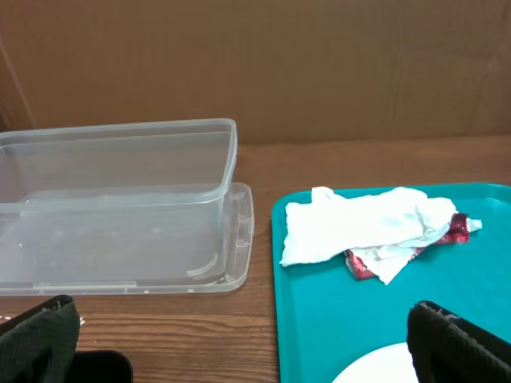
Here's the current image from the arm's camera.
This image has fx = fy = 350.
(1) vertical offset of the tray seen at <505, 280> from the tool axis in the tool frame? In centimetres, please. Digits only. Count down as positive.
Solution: 13.1
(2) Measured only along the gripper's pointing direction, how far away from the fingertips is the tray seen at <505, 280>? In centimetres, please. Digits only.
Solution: 16.8
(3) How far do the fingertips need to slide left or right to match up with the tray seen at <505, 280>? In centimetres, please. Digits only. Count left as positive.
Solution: -23.0
